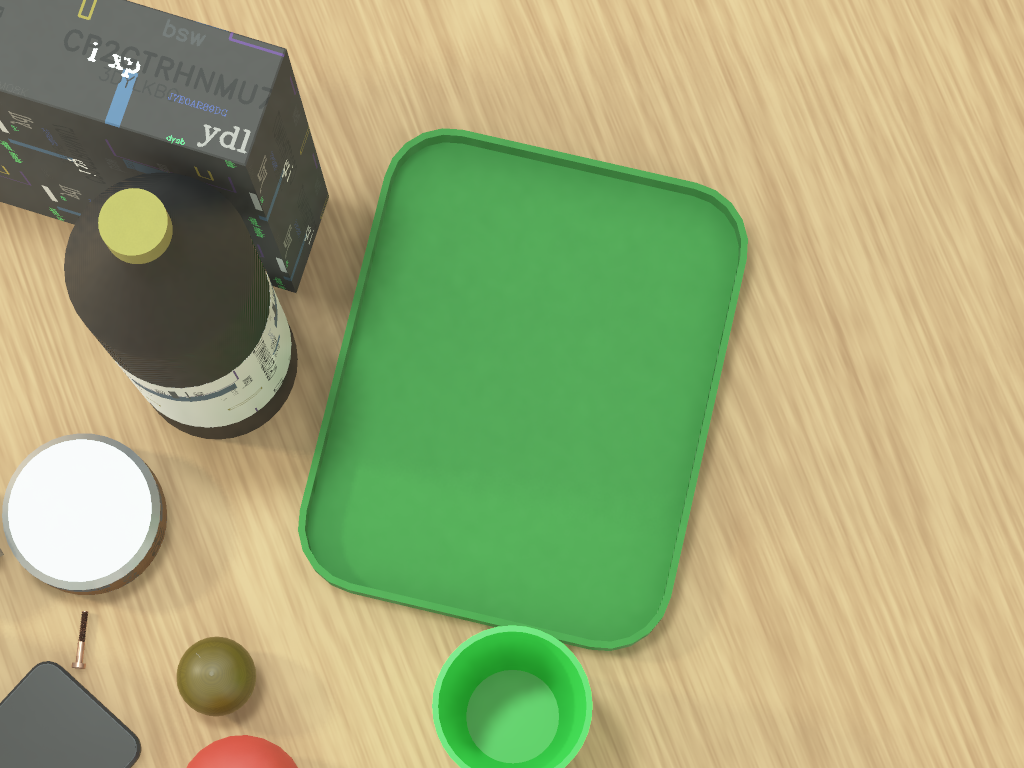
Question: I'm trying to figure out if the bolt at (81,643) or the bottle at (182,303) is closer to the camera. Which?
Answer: the bottle

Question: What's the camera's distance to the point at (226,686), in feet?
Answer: ~4.2 feet

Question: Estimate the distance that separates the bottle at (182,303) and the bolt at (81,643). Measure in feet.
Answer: ~1.0 feet

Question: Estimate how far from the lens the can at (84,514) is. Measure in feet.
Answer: ~4.3 feet

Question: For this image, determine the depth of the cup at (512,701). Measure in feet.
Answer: ~4.4 feet

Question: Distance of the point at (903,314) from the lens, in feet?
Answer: ~4.5 feet

